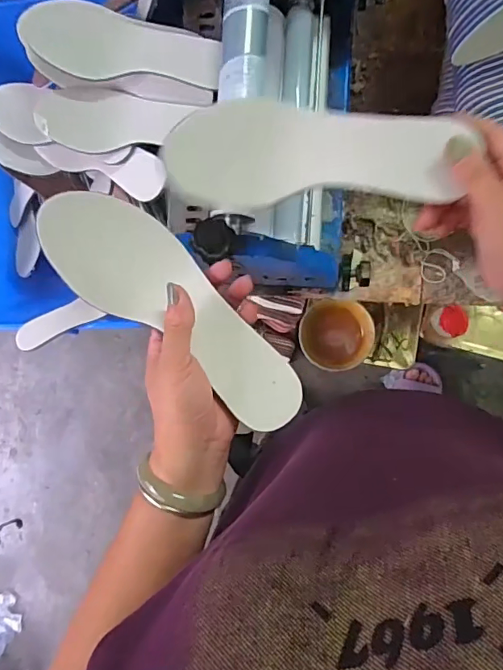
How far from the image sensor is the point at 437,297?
666mm

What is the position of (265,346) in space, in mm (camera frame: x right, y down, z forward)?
(11, 9, 365)

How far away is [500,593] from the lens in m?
0.168

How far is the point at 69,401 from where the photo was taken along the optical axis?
4.973 ft

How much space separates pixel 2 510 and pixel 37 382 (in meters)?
0.417

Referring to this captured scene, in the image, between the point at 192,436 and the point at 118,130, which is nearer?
the point at 192,436

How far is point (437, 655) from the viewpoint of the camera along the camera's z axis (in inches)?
6.26

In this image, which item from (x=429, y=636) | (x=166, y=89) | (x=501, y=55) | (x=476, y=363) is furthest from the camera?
(x=476, y=363)

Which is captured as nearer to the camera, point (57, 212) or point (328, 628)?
point (328, 628)

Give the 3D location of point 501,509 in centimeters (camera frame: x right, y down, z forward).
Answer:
(10.0, 7.0, 19.2)

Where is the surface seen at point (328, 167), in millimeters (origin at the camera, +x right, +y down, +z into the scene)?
(62, -135, 389)

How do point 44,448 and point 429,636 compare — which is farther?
point 44,448

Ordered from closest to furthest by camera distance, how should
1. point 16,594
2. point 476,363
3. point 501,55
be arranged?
point 501,55
point 476,363
point 16,594

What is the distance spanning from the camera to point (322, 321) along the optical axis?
0.975 meters

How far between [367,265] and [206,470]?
320 millimetres

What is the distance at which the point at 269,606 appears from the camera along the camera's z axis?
7.46 inches

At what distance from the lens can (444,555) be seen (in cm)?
18.6

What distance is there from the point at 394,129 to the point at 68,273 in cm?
26.6

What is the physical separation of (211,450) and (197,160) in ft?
0.752

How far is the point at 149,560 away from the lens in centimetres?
35.3

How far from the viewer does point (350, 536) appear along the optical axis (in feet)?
0.703

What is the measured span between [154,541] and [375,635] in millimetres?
220

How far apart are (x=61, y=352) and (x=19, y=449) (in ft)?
1.101
